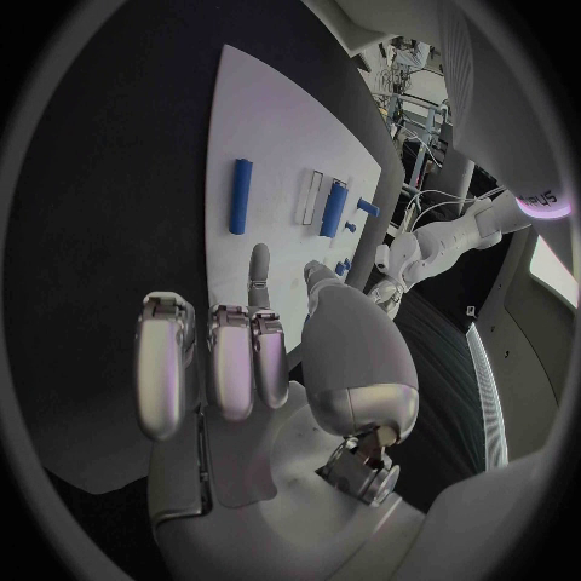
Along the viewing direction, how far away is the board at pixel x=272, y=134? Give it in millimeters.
~123 mm

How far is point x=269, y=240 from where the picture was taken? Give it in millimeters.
~182 mm

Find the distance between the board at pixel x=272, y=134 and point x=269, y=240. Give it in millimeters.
~91 mm

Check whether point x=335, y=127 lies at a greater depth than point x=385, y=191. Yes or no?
No

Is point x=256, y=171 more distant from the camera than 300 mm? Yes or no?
No

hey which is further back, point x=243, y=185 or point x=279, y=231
Point x=279, y=231

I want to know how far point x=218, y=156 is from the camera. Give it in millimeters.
~102 mm

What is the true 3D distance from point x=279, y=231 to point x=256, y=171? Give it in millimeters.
~67 mm

